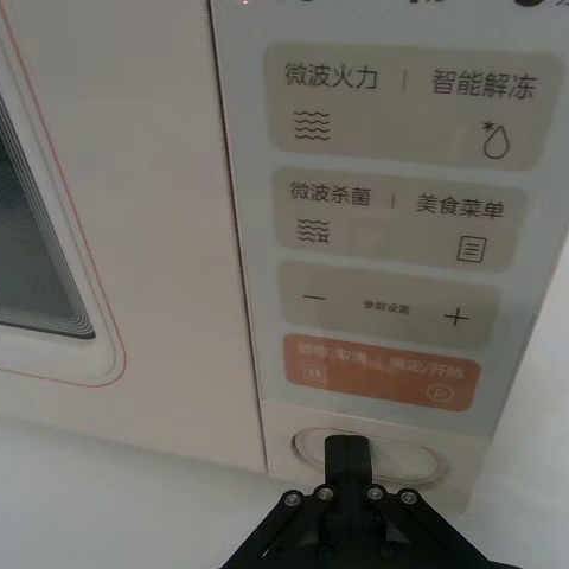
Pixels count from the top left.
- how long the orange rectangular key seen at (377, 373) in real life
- 2.3 in
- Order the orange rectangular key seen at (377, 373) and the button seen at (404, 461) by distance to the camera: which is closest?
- the orange rectangular key
